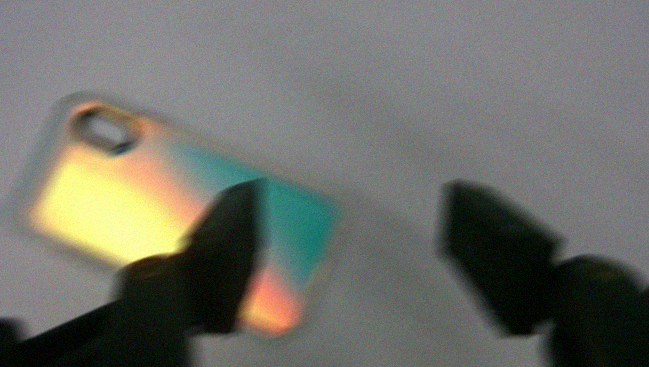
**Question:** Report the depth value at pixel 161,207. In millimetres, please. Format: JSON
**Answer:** {"value_mm": 161}

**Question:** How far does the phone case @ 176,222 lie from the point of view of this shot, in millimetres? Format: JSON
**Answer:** {"value_mm": 160}

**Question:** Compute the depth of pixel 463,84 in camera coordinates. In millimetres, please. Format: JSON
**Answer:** {"value_mm": 165}

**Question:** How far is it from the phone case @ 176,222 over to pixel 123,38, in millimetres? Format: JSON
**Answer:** {"value_mm": 104}

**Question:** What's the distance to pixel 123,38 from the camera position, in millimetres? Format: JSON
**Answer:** {"value_mm": 176}

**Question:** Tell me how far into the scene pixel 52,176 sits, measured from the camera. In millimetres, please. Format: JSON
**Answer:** {"value_mm": 166}

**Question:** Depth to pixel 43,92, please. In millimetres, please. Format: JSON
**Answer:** {"value_mm": 173}

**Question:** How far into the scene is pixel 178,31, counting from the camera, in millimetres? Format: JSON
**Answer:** {"value_mm": 175}

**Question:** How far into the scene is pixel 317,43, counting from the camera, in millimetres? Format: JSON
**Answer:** {"value_mm": 172}

